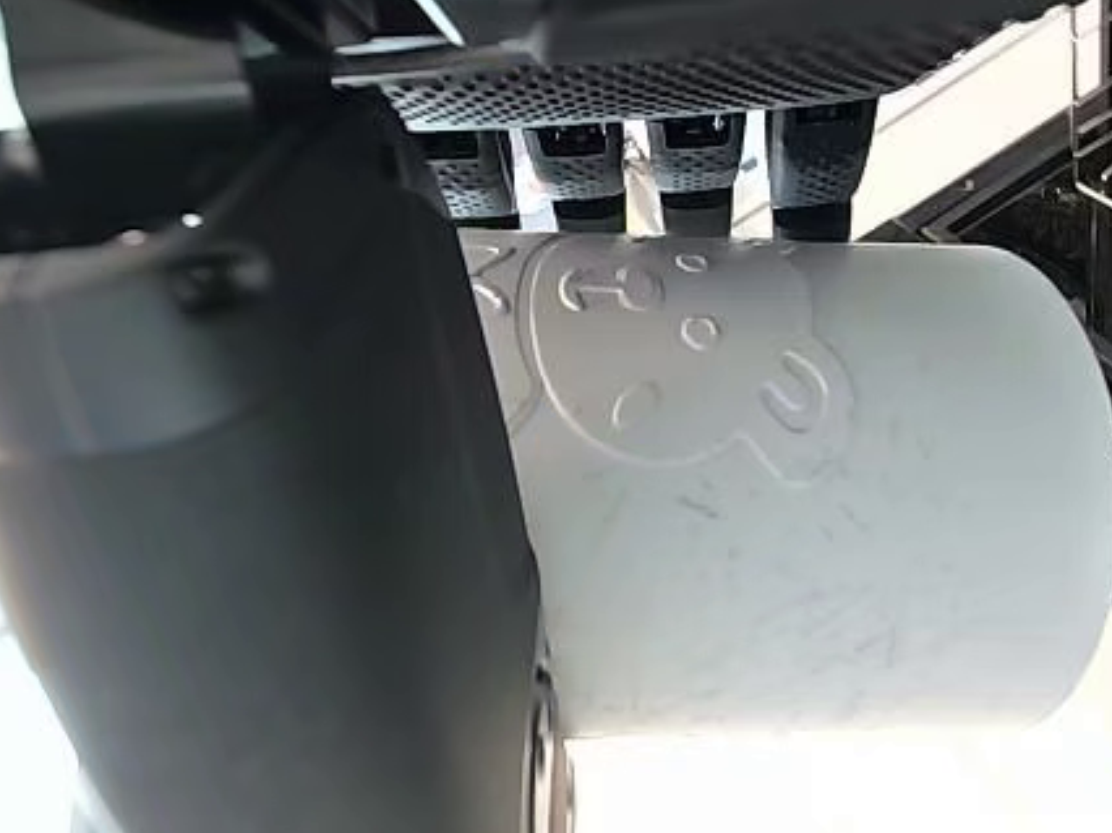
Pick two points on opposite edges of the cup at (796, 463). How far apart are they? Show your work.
Real size ≈ 5.7 cm
Edge pixels: (789, 243), (806, 728)
Size in pixels = √((806 - 789)² + (728 - 243)²) = 485 px
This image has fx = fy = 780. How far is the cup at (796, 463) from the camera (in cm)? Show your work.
Distance = focal length × real size / size in pixels = 780 × 5.7 / 485 = 9.2 cm
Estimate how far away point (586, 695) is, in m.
0.081
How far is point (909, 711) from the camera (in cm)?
8.7
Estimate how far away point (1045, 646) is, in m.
0.086
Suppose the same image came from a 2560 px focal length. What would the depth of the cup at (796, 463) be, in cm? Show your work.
Distance = focal length × real size / size in pixels = 2560 × 5.7 / 485 = 30.1 cm
